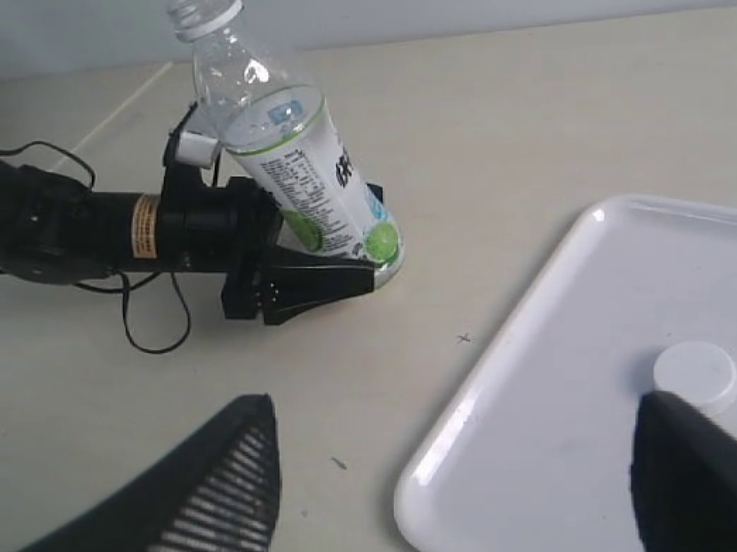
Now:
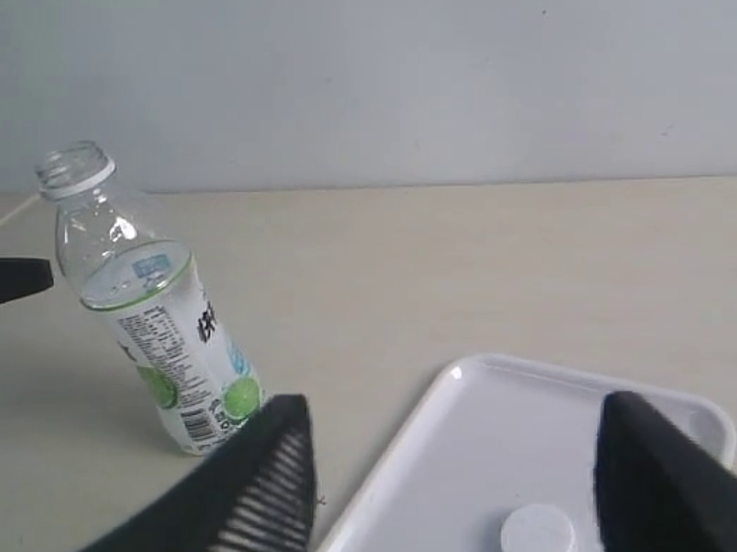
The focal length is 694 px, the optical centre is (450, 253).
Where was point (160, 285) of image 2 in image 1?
[296, 129]
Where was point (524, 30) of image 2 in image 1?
out of view
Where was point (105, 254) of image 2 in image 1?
[242, 100]
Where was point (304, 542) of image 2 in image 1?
on the gripper
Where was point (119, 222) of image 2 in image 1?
[252, 63]
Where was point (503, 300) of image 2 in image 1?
[647, 137]
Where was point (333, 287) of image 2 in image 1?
[463, 135]
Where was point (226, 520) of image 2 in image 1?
on the gripper
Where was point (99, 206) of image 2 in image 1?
[231, 47]
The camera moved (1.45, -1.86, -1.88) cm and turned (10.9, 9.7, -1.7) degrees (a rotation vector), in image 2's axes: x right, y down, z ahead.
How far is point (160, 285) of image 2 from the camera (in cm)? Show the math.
Same point in image 1: (296, 129)
Lens distortion: small
With the camera's turn undone = (296, 129) rotated by (-10.9, -9.7, 1.7) degrees = (172, 253)
Disparity in y = 253 - 285 = -32 px
Pixels from centre = 253 - 253 = 0 px
Depth = (focal length * move down - pixels from centre * move ahead) / disparity = (694 * (-1.86) - 0 * (-1.88)) / (-32) = (-1290.84 - 0) / (-32) = -1290.84 / (-32) = 40.3 cm
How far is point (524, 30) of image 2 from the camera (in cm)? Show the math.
Same point in image 1: out of view, so can't triangulate
Depth by eye: about 60.1 cm
